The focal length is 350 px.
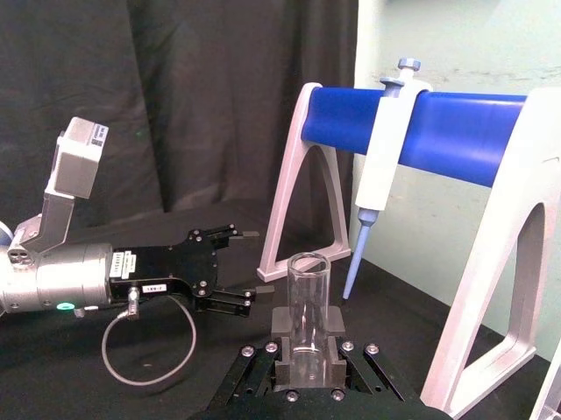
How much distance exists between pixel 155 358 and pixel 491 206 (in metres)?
0.35

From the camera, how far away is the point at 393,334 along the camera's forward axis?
16.27 inches

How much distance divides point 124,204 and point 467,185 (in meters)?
0.70

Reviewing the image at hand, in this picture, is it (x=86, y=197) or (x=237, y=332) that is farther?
(x=237, y=332)

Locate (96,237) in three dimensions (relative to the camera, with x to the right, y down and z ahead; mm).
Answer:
(-350, 52, 656)

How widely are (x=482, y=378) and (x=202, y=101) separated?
0.67 m

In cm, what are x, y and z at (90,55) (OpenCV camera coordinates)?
(-32.5, -26.7, 58.8)

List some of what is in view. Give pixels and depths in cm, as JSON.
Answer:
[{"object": "test tube", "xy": [308, 301], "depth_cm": 14.3}]

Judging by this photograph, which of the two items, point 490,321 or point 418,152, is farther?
point 490,321

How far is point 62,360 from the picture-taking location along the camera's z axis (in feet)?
1.22

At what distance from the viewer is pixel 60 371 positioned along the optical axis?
0.36 metres

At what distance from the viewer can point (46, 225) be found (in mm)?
256

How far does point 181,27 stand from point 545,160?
0.65m

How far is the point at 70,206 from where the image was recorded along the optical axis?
0.25 meters

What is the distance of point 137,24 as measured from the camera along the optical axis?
24.43 inches

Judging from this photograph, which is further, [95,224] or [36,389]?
[95,224]

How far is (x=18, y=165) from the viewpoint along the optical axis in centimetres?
59.6

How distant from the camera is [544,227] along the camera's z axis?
0.28 meters
